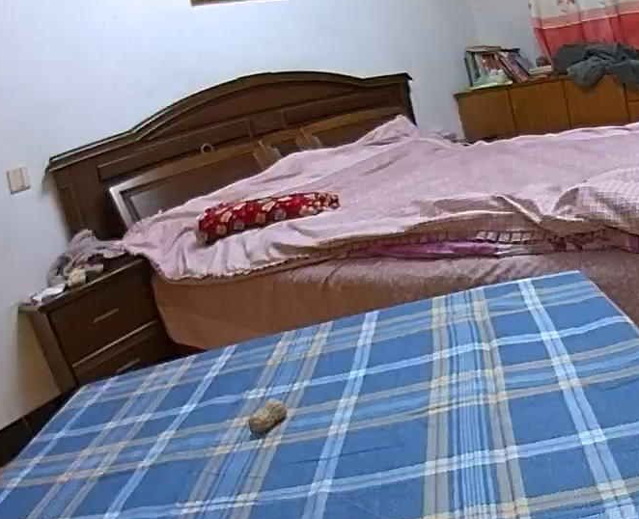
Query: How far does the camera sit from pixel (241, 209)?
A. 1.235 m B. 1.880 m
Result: B. 1.880 m
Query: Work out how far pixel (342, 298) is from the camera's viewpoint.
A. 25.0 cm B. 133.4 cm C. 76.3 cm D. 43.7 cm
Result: B. 133.4 cm
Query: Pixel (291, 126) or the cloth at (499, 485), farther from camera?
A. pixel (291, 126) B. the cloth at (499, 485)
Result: A. pixel (291, 126)
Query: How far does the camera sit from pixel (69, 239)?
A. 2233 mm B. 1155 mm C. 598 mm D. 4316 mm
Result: A. 2233 mm
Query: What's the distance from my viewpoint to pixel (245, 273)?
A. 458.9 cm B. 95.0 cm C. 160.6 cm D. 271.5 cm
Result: C. 160.6 cm
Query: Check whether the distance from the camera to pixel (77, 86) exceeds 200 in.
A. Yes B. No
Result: B. No
